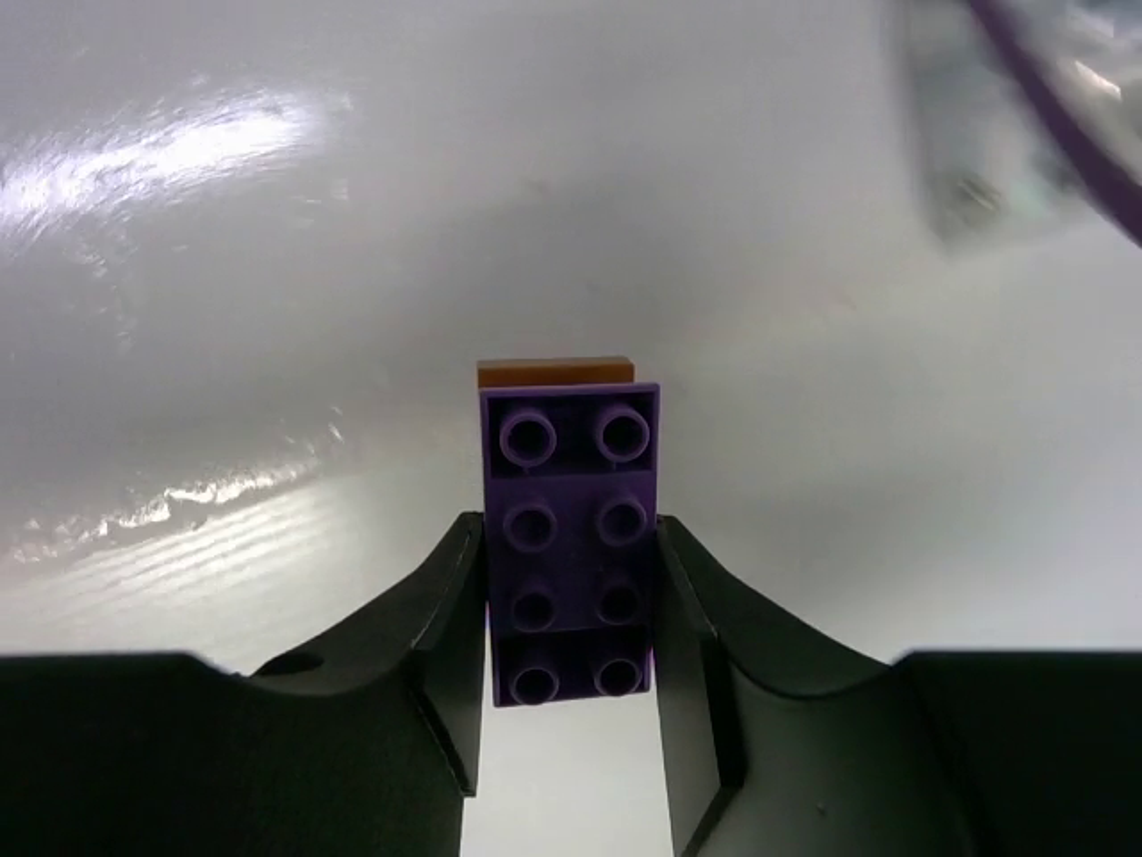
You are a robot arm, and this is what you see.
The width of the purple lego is 3.0cm.
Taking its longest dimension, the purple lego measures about 5.9cm.
